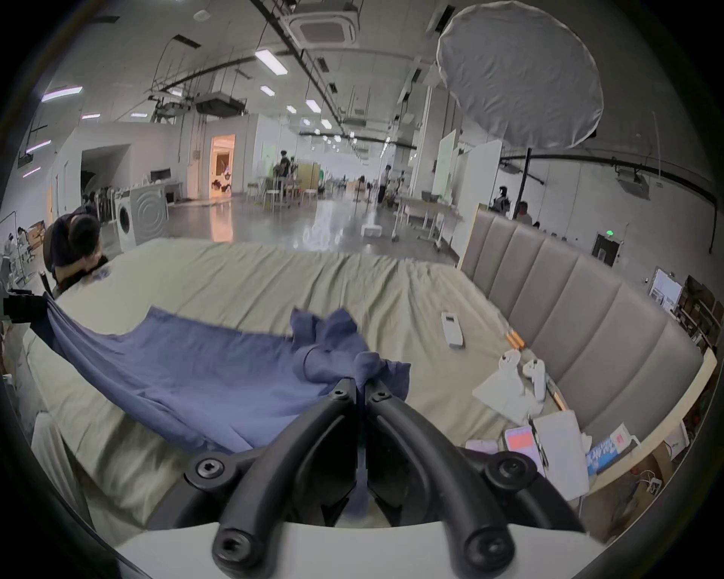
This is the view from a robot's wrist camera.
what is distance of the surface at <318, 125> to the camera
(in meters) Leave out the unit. 5.979
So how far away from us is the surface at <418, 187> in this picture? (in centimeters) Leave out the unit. 526.9
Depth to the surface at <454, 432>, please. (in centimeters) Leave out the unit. 31.4
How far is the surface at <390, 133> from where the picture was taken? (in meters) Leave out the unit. 6.180
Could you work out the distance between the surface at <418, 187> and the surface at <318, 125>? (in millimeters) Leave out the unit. 4341
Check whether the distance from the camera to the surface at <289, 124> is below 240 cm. No.
